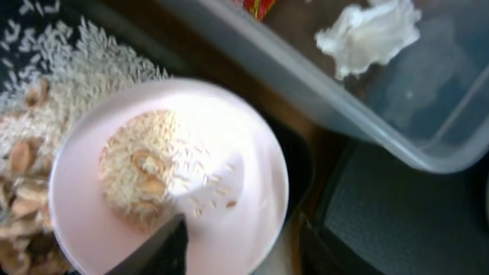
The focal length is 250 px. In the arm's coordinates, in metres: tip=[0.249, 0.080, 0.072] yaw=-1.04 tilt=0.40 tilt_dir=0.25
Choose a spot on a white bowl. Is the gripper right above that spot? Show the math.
White bowl: at (228, 199)
Going straight down, the gripper lands at: (231, 183)
Error right in the picture ≈ -0.001 m
Error up in the picture ≈ -0.010 m
Picture right, in the arm's axes = (cos(yaw), sin(yaw)) = (cos(-1.04), sin(-1.04)) = (0.506, -0.862)
Picture up, in the arm's axes = (-sin(yaw), cos(yaw)) = (0.862, 0.506)
Move = error right × picture right + error up × picture up = -0.001 × (0.506, -0.862) + (-0.010) × (0.862, 0.506) = (-0.009, -0.004) m
Target = tip + move = (0.249, 0.080) + (-0.009, -0.004) = (0.240, 0.076) m
Distance to move = √((-0.009)² + (-0.004)²) = 0.010 m
Lined up (within 0.02 m)? 0.010 < 0.02, so yes
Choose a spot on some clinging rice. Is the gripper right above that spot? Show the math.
Clinging rice: at (141, 176)
Going straight down, the gripper lands at: (231, 183)
Error right in the picture ≈ -0.056 m
Error up in the picture ≈ 0.005 m
Picture right, in the arm's axes = (cos(yaw), sin(yaw)) = (cos(-1.04), sin(-1.04)) = (0.506, -0.862)
Picture up, in the arm's axes = (-sin(yaw), cos(yaw)) = (0.862, 0.506)
Move = error right × picture right + error up × picture up = -0.056 × (0.506, -0.862) + 0.005 × (0.862, 0.506) = (-0.024, 0.051) m
Target = tip + move = (0.249, 0.080) + (-0.024, 0.051) = (0.225, 0.131) m
Distance to move = √((-0.024)² + 0.051²) = 0.056 m
Lined up (within 0.02 m)? 0.056 ≥ 0.02, so no
